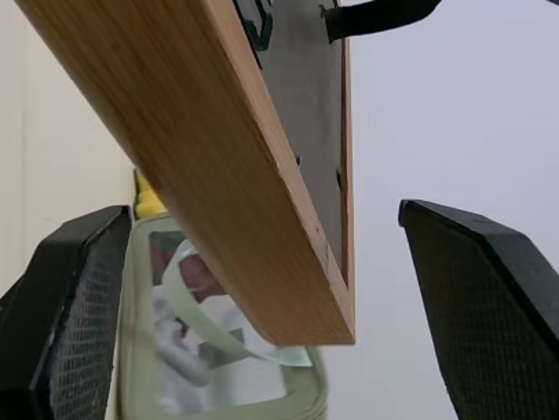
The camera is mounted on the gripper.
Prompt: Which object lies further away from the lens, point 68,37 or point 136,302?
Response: Looks like point 136,302.

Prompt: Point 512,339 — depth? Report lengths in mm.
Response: About 71 mm.

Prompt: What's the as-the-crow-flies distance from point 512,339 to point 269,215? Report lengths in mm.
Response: Roughly 44 mm in a straight line.

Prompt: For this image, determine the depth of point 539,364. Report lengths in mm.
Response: It's 67 mm away.

